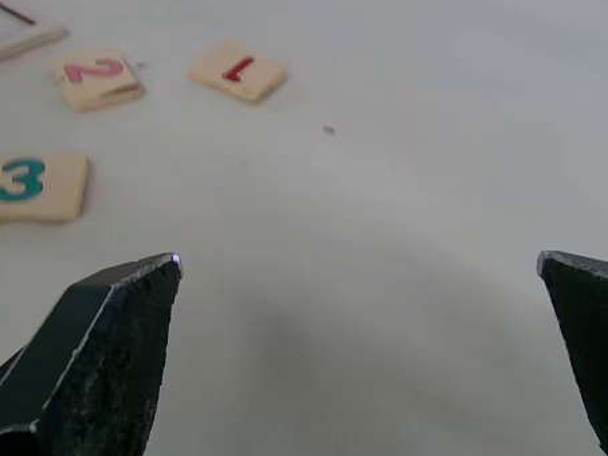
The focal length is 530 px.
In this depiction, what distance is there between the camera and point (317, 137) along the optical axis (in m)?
0.20

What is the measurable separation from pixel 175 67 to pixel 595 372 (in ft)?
0.64

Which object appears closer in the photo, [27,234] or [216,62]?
[27,234]

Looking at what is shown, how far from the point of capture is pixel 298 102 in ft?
0.70

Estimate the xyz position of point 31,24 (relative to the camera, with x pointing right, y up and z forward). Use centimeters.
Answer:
(-12.1, 9.0, 23.4)

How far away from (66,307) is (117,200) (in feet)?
0.33

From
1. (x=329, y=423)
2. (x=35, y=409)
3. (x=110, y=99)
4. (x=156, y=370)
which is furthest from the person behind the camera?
(x=110, y=99)

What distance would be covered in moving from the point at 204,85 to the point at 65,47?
65mm

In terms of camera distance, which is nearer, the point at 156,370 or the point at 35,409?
the point at 35,409

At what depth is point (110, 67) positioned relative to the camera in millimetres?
213

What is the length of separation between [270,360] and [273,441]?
2.1 centimetres

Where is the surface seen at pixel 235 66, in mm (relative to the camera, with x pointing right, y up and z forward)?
(-29, 69, 226)

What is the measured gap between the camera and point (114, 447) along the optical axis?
0.07 metres

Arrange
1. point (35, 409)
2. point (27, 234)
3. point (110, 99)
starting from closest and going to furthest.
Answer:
1. point (35, 409)
2. point (27, 234)
3. point (110, 99)

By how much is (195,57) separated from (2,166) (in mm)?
96

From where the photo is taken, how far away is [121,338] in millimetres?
73

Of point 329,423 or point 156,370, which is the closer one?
point 156,370

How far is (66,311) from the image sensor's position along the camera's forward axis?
0.226ft

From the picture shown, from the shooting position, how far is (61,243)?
0.496ft

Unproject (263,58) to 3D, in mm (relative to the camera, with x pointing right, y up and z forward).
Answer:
(-18, 75, 233)

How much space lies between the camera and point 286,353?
12.8 centimetres

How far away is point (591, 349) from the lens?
83 mm
